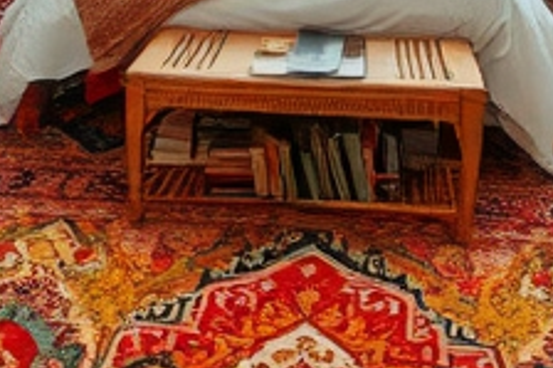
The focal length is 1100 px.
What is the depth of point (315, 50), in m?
2.994
